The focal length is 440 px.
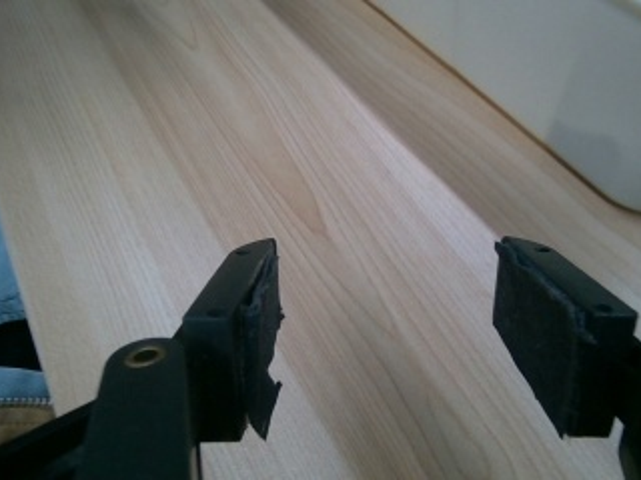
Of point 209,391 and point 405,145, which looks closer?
point 209,391

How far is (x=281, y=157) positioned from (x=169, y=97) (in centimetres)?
7.8

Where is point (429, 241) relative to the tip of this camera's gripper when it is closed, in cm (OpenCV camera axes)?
(2.7, -0.6, 6.0)

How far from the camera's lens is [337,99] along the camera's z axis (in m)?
0.212

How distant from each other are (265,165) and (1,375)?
0.166 metres

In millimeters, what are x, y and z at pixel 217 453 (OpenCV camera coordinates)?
(-35, 74, 152)

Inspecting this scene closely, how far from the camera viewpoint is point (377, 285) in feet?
0.550

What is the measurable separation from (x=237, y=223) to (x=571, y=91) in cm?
13.9

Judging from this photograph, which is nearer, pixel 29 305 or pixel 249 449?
pixel 249 449

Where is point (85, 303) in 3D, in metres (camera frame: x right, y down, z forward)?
(-0.098, 0.026, 0.189)

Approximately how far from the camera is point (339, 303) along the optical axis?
167 millimetres

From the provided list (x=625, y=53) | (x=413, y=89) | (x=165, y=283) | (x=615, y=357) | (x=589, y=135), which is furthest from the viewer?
(x=413, y=89)

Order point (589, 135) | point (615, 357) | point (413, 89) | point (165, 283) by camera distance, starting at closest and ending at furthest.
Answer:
1. point (615, 357)
2. point (589, 135)
3. point (165, 283)
4. point (413, 89)

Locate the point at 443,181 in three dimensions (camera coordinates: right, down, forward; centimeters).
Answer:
(5.3, -2.5, 18.2)

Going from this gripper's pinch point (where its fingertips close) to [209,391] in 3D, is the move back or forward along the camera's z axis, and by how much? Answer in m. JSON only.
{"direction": "back", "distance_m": 0.039}

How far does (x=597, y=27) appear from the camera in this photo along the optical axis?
4.74 inches

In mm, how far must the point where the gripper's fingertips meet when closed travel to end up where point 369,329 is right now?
56

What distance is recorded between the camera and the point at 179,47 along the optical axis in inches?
9.87

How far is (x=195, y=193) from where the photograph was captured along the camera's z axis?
203 millimetres

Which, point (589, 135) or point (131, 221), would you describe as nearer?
point (589, 135)

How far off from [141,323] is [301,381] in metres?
0.071

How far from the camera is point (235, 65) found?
236mm

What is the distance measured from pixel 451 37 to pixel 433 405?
0.154 meters

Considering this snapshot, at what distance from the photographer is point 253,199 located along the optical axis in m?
0.195

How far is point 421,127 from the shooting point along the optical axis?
0.196 m

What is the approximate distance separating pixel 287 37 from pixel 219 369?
0.213 metres

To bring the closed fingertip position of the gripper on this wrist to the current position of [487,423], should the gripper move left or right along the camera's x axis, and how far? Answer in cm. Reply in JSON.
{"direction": "right", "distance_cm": 3.8}
